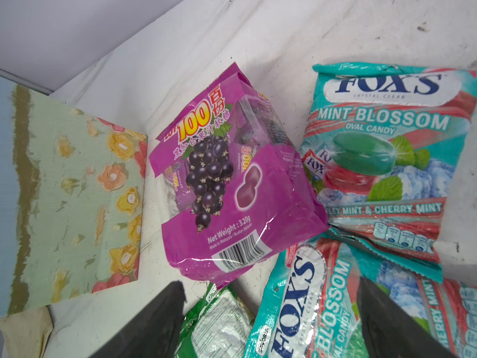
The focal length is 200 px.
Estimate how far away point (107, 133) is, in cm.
27.3
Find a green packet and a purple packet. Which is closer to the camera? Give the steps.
Green packet: at (218, 322), depth ≈ 20.1 cm
Purple packet: at (238, 198), depth ≈ 17.3 cm
Comparison: 17.3 < 20.1
Answer: purple packet
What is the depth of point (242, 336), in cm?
19.2
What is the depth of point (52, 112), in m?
0.221
